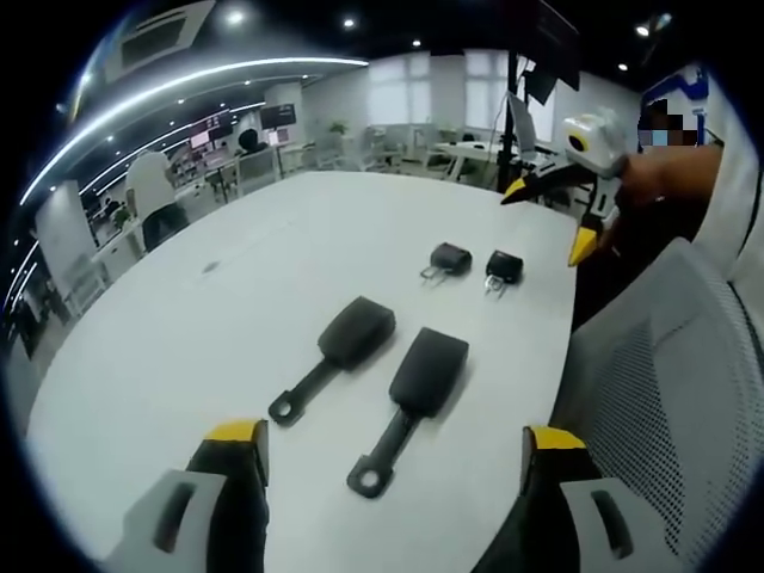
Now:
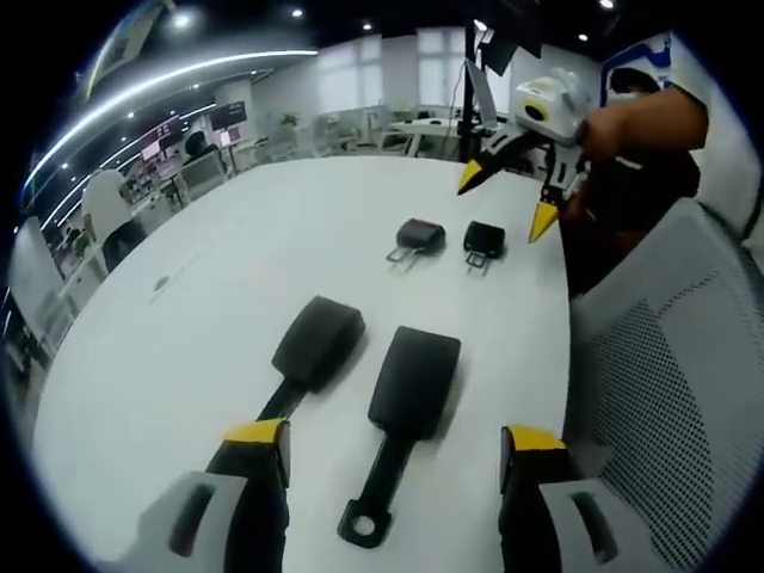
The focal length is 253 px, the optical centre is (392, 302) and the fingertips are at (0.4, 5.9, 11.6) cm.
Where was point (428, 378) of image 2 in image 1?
[439, 370]
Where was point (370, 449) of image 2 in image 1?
[385, 419]
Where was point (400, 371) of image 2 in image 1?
[418, 362]
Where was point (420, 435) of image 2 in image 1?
[427, 413]
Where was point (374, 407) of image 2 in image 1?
[393, 387]
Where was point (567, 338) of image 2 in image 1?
[563, 358]
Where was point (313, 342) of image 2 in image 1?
[353, 331]
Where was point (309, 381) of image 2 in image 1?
[346, 361]
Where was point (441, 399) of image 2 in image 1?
[448, 387]
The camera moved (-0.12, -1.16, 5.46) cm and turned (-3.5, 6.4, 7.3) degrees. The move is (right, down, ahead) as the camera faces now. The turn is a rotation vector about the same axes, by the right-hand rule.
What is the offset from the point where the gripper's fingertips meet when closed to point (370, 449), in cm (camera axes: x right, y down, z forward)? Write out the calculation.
In image 1: (385, 419)
Lens distortion: too large to triangulate
Estimated depth: about 15.6 cm
Right of the camera: about -1.5 cm
Down from the camera: about 10.3 cm
From the fingertips = (right, down, depth) - fingertips = (-1.5, 10.3, 15.6) - (0.4, 5.9, 11.6) = (-1.9, 4.4, 4.0) cm
Would the fingertips close on that exact spot? no
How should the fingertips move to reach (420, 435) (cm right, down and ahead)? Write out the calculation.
In image 1: (427, 413)
Lens distortion: too large to triangulate
Estimated depth: about 14.8 cm
Right of the camera: about 1.9 cm
Down from the camera: about 8.6 cm
From the fingertips = (right, down, depth) - fingertips = (1.9, 8.6, 14.8) - (0.4, 5.9, 11.6) = (1.5, 2.7, 3.2) cm
Would the fingertips close on that exact spot? no
